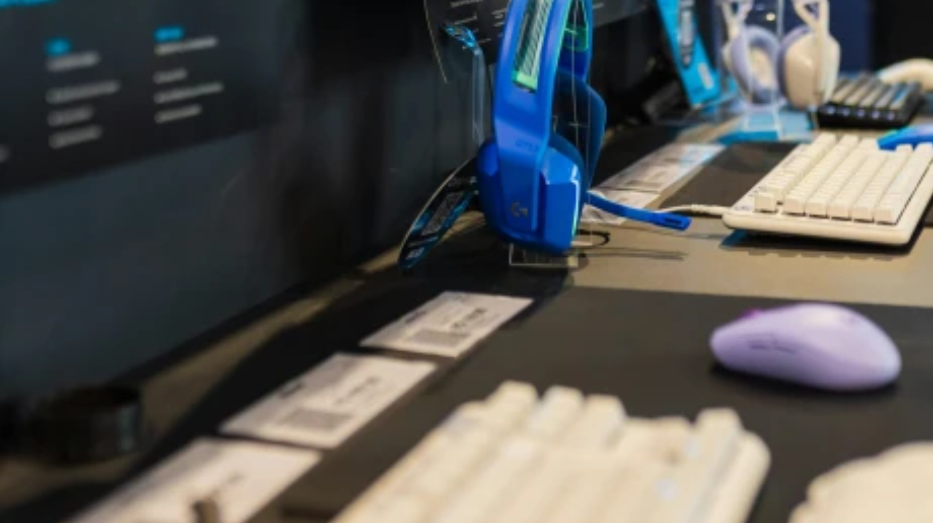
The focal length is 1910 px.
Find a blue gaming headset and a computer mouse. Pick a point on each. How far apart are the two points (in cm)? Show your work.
Blue gaming headset: at (548, 122), depth ≈ 142.5 cm
Computer mouse: at (810, 347), depth ≈ 117.2 cm
Offset in the image plane ≈ 20.1 cm
Depth offset = 142.5 − 117.2 = 25.3 cm
Total distance = √(offset in the image plane² + depth offset²) = √(20.1² + 25.3²) = 32.3 cm
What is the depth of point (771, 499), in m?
1.04
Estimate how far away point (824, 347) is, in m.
1.17
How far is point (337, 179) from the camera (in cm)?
146.7
